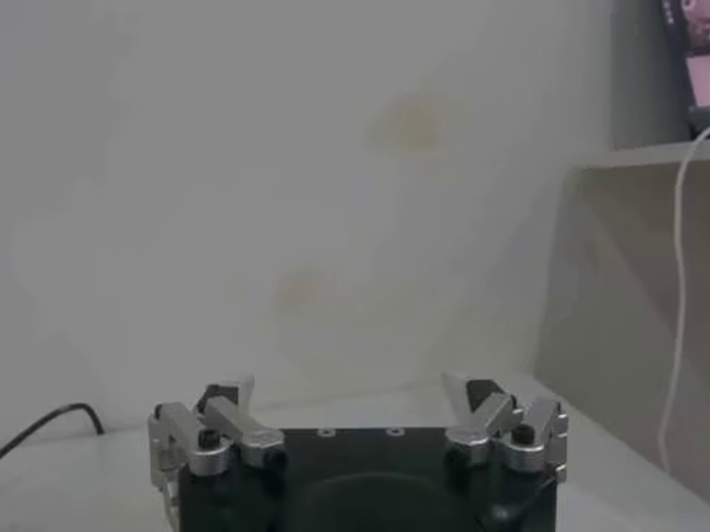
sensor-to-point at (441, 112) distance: 56 cm
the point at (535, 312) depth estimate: 62 cm
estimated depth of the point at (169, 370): 56 cm
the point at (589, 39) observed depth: 57 cm
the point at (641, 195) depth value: 61 cm
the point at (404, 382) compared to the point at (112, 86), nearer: the point at (112, 86)
